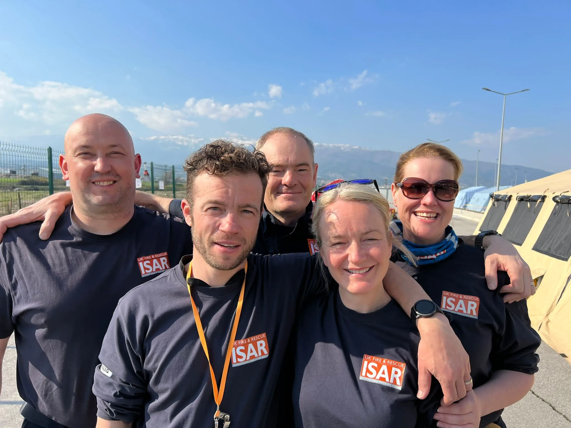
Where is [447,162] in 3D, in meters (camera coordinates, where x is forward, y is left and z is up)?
(2.11, -1.00, 0.32)

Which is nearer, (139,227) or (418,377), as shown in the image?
(418,377)

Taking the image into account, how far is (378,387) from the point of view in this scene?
1612mm

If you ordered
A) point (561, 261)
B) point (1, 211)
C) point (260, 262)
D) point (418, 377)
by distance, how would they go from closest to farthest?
point (418, 377), point (260, 262), point (561, 261), point (1, 211)

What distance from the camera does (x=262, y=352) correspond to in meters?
1.78

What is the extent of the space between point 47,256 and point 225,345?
4.41 feet

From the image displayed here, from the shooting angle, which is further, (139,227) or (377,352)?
(139,227)

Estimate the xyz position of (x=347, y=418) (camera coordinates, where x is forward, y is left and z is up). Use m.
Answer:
(1.57, -0.28, -0.93)

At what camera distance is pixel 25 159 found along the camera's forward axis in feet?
39.1

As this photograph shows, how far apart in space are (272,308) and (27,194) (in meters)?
14.3

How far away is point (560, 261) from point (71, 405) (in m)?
7.50

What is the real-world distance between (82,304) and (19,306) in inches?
16.3

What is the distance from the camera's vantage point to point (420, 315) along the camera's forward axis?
5.51 ft

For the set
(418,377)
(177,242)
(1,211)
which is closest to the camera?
(418,377)

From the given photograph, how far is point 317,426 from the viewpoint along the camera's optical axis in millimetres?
1619

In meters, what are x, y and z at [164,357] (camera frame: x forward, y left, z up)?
(1.70, 0.60, -0.71)

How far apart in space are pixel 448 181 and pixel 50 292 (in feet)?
8.23

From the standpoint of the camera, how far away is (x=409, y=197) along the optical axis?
7.04 ft

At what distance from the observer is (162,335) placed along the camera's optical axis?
1.73 m

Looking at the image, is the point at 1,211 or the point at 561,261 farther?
the point at 1,211

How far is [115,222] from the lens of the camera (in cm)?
235

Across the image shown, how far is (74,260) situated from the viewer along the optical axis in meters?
2.17

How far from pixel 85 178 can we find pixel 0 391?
2.17 meters
